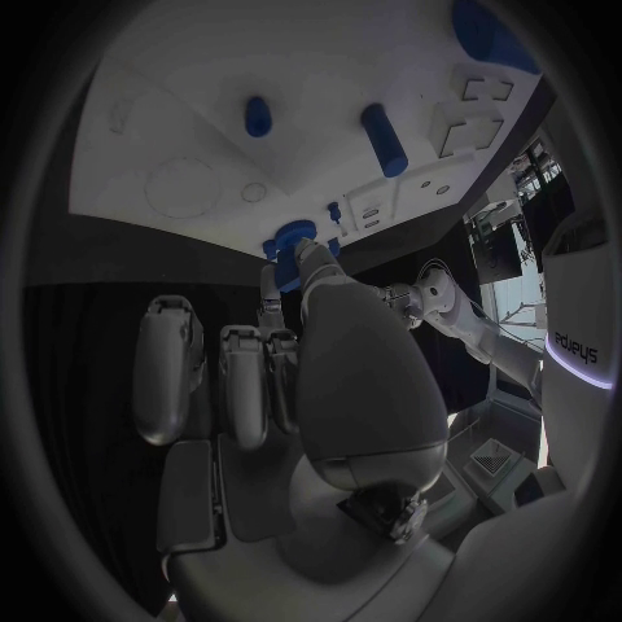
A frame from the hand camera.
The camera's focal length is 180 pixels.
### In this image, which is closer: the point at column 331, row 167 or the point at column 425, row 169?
The point at column 331, row 167

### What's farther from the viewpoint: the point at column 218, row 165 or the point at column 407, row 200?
The point at column 407, row 200

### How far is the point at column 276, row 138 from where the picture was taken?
86 mm

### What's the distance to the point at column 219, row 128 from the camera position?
67 mm

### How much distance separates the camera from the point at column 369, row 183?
174 mm

